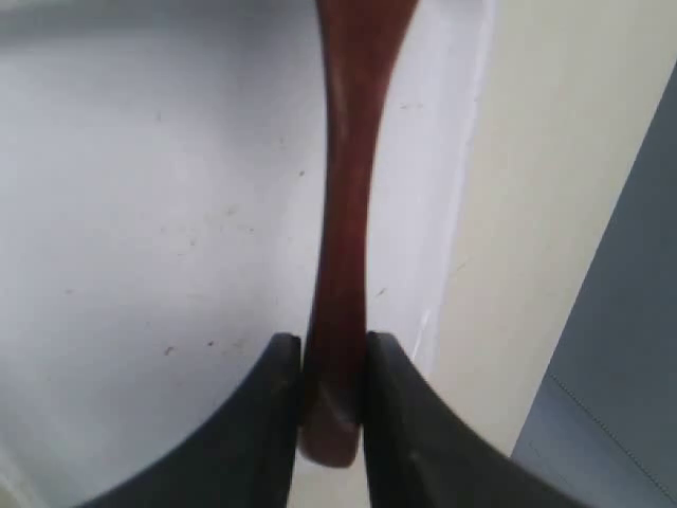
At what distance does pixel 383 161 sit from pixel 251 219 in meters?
0.05

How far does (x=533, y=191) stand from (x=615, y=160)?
6.5cm

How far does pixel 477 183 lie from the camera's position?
23.7 cm

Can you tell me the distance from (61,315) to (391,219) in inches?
4.88

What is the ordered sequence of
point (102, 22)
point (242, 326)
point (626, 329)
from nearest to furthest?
point (102, 22), point (242, 326), point (626, 329)

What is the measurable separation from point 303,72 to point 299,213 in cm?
5.1

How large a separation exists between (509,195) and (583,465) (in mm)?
763

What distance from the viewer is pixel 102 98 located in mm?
132

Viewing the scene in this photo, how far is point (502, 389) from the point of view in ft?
1.31

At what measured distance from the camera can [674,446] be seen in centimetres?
67.6

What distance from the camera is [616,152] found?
0.29 metres

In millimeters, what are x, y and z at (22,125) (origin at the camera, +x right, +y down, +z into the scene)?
(-76, -26, 127)

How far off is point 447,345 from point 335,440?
211 millimetres

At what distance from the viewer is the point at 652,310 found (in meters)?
0.63

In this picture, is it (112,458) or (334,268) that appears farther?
(112,458)

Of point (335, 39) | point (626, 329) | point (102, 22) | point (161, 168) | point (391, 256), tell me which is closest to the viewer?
point (335, 39)

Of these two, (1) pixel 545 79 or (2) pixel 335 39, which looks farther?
(1) pixel 545 79

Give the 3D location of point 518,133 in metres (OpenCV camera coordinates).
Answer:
(0.081, -0.044, 0.234)

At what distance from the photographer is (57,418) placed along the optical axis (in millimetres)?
183

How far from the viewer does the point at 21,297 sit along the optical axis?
5.96 inches

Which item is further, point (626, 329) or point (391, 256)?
point (626, 329)

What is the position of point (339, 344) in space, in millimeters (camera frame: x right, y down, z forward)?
(0, 23, 106)

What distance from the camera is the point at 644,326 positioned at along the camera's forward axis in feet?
2.11
